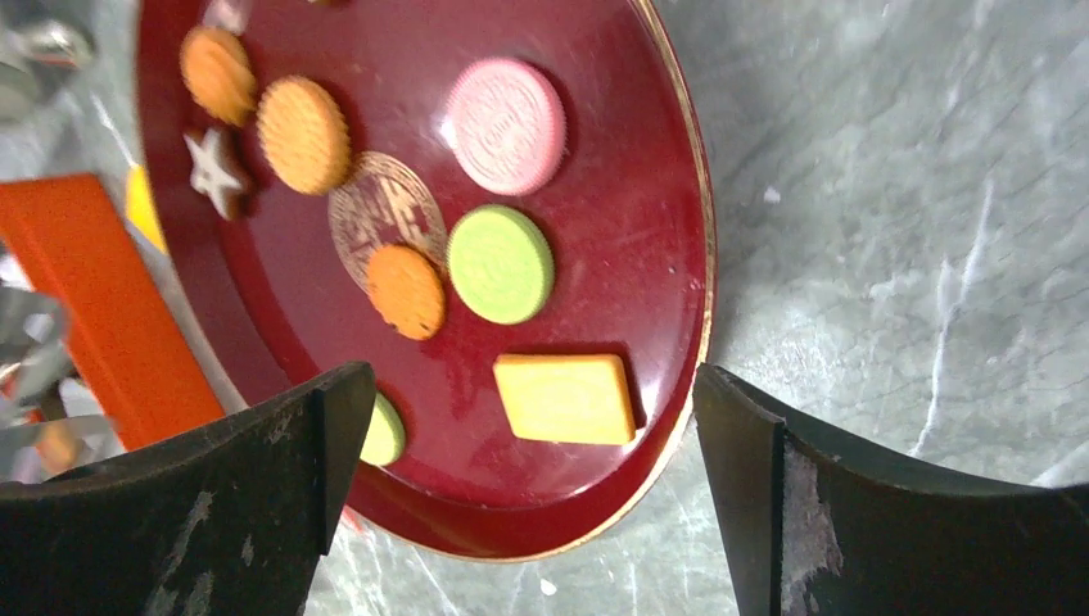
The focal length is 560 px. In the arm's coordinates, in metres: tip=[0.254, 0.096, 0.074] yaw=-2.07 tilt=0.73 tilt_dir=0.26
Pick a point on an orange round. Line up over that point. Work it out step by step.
Orange round: at (406, 295)
Where the gripper would land: (628, 307)
Error right in the picture ≈ -0.100 m
Error up in the picture ≈ -0.011 m, ignoring height (the point only appears above the landing spot because of the viewpoint)
Picture right, in the arm's axes = (cos(yaw), sin(yaw)) = (cos(-2.07), sin(-2.07)) = (-0.479, -0.878)
Picture up, in the arm's axes = (-sin(yaw), cos(yaw)) = (0.878, -0.479)
Move = error right · picture right + error up · picture up = -0.100 · (-0.479, -0.878) + (-0.011) · (0.878, -0.479) = (0.038, 0.093) m
Target = tip + move = (0.254, 0.096) + (0.038, 0.093) = (0.292, 0.189) m
Distance to move = √(0.038² + 0.093²) = 0.100 m
Lined up to begin with (within 0.02 m)? 0.100 ≥ 0.02, so no
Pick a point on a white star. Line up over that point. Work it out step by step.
White star: at (213, 180)
Where the gripper would land: (628, 307)
Error right in the picture ≈ -0.223 m
Error up in the picture ≈ 0.031 m
Picture right, in the arm's axes = (cos(yaw), sin(yaw)) = (cos(-2.07), sin(-2.07)) = (-0.479, -0.878)
Picture up, in the arm's axes = (-sin(yaw), cos(yaw)) = (0.878, -0.479)
Move = error right · picture right + error up · picture up = -0.223 · (-0.479, -0.878) + 0.031 · (0.878, -0.479) = (0.134, 0.181) m
Target = tip + move = (0.254, 0.096) + (0.134, 0.181) = (0.388, 0.277) m
Distance to move = √(0.134² + 0.181²) = 0.225 m
Lined up to begin with (within 0.02 m)? 0.225 ≥ 0.02, so no
